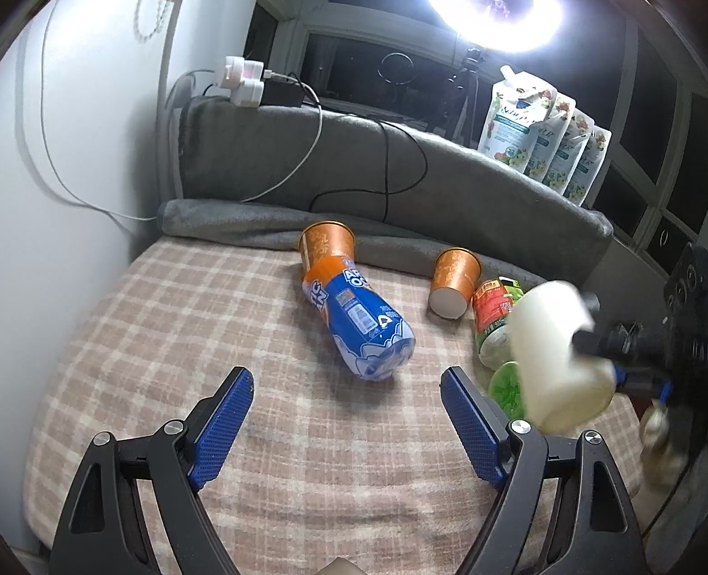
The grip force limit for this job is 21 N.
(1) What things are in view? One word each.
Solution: Bottle, cups, can, pouches, cloth, light, cables, grippers
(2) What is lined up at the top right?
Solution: A row of white pouches
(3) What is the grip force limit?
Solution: The grip force limit is 21 N.
(4) Checking: how far is the checked blanket seen at (216, 311) from my camera right now? No need to be exact. Answer in a sentence.
Solution: From the viewpoint of this photo, the checked blanket seen at (216, 311) is 28 cm away.
(5) I want the one farther from the camera, pixel (308, 303) or pixel (561, 291). Answer in a sentence.
Solution: Out of pixel (308, 303) and pixel (561, 291), the one further from the camera is pixel (308, 303).
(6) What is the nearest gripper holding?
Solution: Nothing, its jaws are empty
